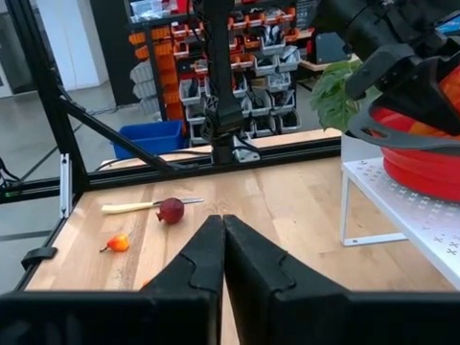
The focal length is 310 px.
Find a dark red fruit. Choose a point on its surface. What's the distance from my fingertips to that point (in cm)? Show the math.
Where the fingertips would meet: pixel (219, 226), depth ≈ 10.9 cm
Dark red fruit: pixel (171, 214), depth ≈ 57.5 cm
Forward = object depth - fingertip depth = 57.5 - 10.9 = 46.6 cm
Right of the fingertips ≈ -4.5 cm
Down from the fingertips ≈ 5.6 cm
Distance = √(forward² + right² + down²) = √(46.6² + (-4.5)² + 5.6²) = 47.2 cm
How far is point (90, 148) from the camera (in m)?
3.219
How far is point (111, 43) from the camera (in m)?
3.941
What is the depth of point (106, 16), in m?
3.820
